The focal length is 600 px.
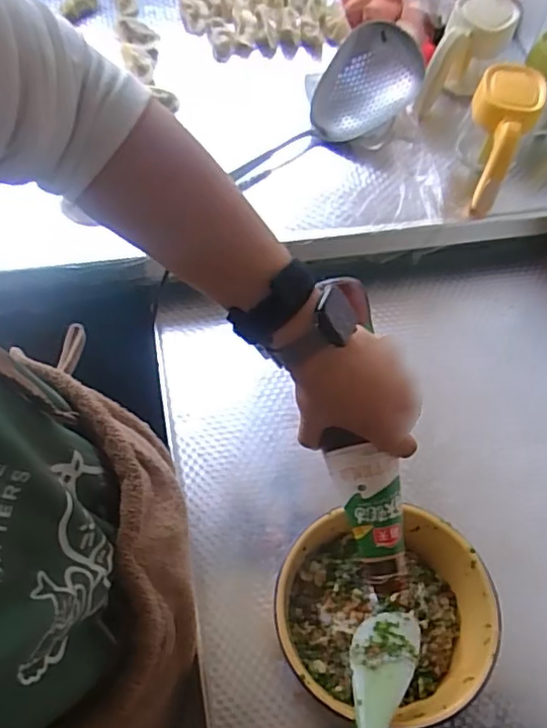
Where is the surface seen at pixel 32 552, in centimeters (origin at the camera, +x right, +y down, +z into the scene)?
(-13.0, 10.8, 30.7)

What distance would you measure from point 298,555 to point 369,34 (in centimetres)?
65.9

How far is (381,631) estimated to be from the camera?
19.81 inches

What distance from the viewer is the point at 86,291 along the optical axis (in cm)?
78.5

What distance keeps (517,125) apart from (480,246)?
0.167m

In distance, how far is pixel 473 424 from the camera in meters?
0.742

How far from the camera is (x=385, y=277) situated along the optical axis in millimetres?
851

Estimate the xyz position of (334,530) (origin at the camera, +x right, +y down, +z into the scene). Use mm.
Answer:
(63, 179, 578)

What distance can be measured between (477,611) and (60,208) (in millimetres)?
651

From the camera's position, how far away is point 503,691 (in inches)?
22.48

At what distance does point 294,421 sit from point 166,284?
24.6 centimetres

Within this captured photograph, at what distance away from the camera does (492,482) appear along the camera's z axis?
692 mm

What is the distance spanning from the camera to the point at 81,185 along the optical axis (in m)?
0.383

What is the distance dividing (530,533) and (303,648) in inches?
12.02

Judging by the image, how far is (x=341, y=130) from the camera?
846 mm

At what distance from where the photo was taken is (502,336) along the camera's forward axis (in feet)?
2.719

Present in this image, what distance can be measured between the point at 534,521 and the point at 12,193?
2.371 ft

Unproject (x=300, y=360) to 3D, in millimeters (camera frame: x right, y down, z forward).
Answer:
(20, 9, 435)
